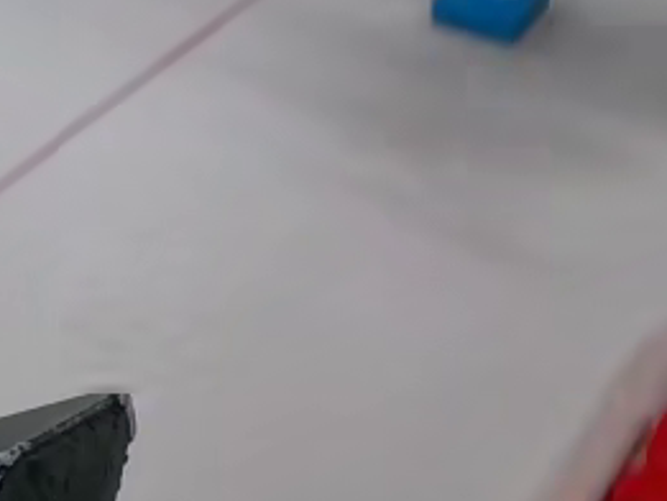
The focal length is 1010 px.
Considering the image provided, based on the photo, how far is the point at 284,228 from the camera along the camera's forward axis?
0.274 m

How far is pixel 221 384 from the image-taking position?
23.7 centimetres

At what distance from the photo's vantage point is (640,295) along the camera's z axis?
0.252m

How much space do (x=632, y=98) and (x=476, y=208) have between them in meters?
0.069

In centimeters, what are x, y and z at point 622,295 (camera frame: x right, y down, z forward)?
(7.3, 1.1, 25.3)

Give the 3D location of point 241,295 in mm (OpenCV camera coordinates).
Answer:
(-23, 12, 257)

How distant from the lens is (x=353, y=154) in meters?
0.294

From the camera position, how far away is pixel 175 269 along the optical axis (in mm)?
264

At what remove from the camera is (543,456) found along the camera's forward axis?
22.1 cm

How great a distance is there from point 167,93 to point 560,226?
0.127m

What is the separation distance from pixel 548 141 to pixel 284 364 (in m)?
0.109

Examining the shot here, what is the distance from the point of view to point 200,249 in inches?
10.60

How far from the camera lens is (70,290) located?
0.856ft

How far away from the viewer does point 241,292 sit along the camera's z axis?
25.8 cm

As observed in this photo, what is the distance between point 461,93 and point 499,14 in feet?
0.116

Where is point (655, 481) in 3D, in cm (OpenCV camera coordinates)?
(6.7, 4.8, 20.4)
